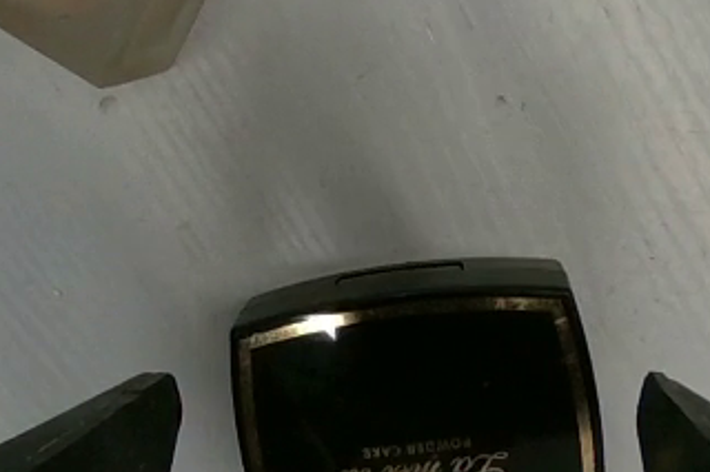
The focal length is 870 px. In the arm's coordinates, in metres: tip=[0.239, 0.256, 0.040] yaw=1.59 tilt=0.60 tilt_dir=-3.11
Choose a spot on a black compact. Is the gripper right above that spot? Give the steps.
Black compact: at (420, 411)
Spot straight below the gripper: (407, 384)
Gap right in the image ≈ 0.002 m
Gap up in the image ≈ -0.005 m
Image right, in the arm's axes = (cos(yaw), sin(yaw)) = (cos(1.59), sin(1.59)) = (-0.019, 1.000)
Image up, in the arm's axes = (-sin(yaw), cos(yaw)) = (-1.000, -0.019)
Move = gap right × image right + gap up × image up = 0.002 × (-0.019, 1.000) + (-0.005) × (-1.000, -0.019) = (0.005, 0.002) m
Target = tip + move = (0.239, 0.256) + (0.005, 0.002) = (0.244, 0.258) m
Length of the move = √(0.005² + 0.002²) = 0.005 m
Lined up (within 0.02 m)? 0.005 < 0.02, so yes
